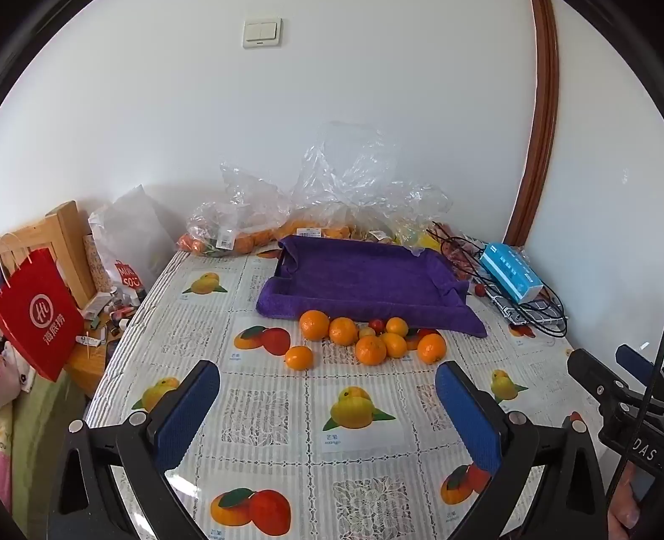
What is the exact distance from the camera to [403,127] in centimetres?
55.7

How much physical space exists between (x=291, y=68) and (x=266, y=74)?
0.058 meters

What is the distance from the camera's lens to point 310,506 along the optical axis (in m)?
0.172

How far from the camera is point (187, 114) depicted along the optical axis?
483 mm

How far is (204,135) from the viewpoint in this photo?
1.711 feet

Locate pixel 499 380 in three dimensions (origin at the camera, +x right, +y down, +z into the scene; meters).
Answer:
(0.264, 0.167, 0.317)

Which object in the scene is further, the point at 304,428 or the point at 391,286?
the point at 391,286

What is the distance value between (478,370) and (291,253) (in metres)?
0.402

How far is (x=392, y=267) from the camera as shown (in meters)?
0.546

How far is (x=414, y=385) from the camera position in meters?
0.313

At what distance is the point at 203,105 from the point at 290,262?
0.452m

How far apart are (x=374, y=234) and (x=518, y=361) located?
0.407 m

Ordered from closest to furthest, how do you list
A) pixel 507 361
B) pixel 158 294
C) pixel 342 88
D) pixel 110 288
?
pixel 507 361
pixel 158 294
pixel 342 88
pixel 110 288

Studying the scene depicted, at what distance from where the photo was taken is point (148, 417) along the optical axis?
5.7cm

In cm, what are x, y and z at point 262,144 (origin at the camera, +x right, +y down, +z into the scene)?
(-16.4, -30.4, 55.8)

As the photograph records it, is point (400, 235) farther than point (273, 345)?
Yes

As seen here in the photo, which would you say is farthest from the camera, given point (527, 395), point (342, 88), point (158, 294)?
point (342, 88)

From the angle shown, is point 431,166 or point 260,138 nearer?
point 260,138

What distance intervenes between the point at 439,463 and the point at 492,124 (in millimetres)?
783

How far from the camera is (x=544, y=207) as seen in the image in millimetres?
579

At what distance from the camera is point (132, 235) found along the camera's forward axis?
47.7cm

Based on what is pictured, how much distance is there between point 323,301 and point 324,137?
11.24 inches

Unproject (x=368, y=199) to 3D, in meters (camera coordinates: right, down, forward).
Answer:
(0.073, -0.141, 0.500)
